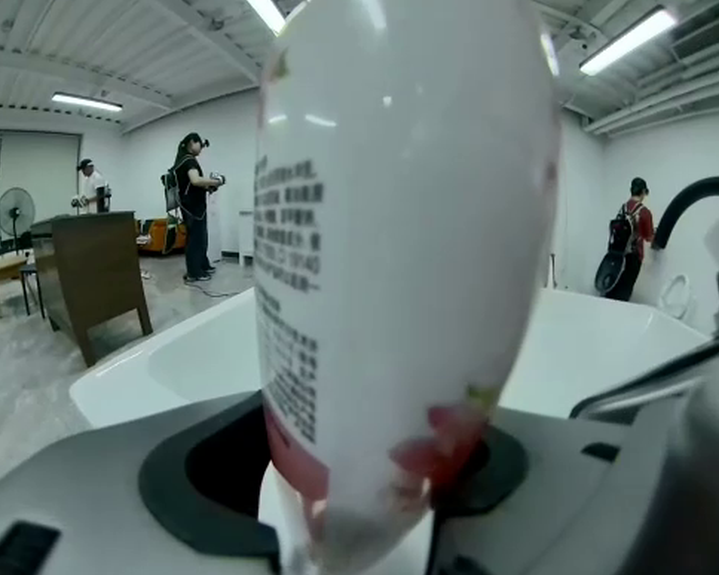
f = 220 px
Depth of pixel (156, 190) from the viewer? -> It's about 312.6 cm away.
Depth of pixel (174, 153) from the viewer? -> It's about 293.2 cm away.
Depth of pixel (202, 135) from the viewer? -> It's about 283.7 cm away.
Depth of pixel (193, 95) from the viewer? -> It's about 249.0 cm away.
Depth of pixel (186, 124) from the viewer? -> It's about 278.2 cm away.
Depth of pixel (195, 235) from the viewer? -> It's about 204.0 cm away.
